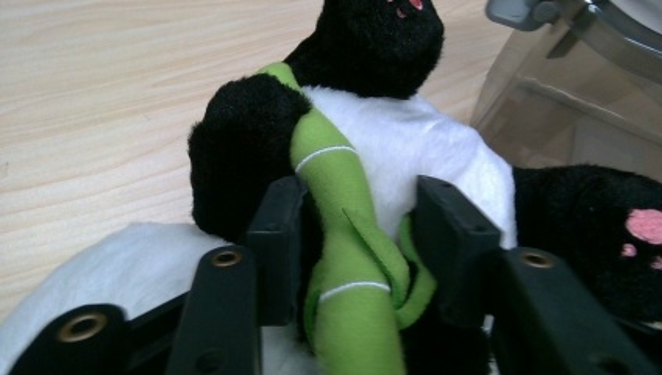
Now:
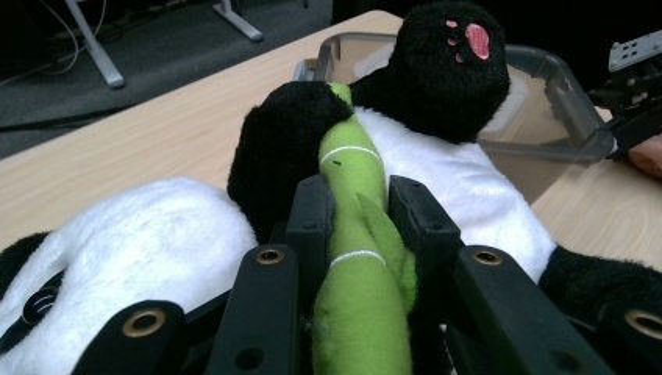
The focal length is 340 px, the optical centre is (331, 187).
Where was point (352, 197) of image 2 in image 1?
moved
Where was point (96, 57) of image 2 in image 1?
out of view
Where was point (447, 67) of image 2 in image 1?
moved
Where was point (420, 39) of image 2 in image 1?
moved
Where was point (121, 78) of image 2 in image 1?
out of view
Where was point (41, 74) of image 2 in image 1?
out of view
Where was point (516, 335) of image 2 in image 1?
on the gripper
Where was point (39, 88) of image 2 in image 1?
out of view
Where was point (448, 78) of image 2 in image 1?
moved
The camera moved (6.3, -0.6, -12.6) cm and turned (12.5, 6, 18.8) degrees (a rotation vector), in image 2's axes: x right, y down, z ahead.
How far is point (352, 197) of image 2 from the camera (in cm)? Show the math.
In image 1: it moved, so can't triangulate
Depth ≈ 9.1 cm
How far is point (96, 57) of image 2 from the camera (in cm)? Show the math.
In image 1: out of view, so can't triangulate
Depth ≈ 164.2 cm
